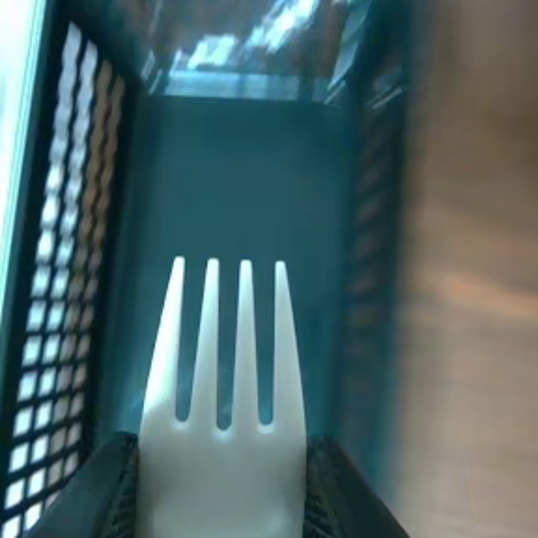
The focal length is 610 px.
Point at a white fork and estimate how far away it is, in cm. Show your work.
Position in the image: (219, 512)
Edge pixels: (141, 426), (305, 431)
Size in the image = sqrt((305 - 141)**2 + (431 - 426)**2) = 164 px
Actual size ~ 2.4 cm
Depth = focal length * actual size / size in the image = 610 * 2.4 / 164 = 8.9 cm
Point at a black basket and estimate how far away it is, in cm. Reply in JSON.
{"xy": [228, 159], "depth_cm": 27.4}
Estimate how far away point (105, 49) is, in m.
0.236
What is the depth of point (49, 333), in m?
0.216
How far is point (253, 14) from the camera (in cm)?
23.2
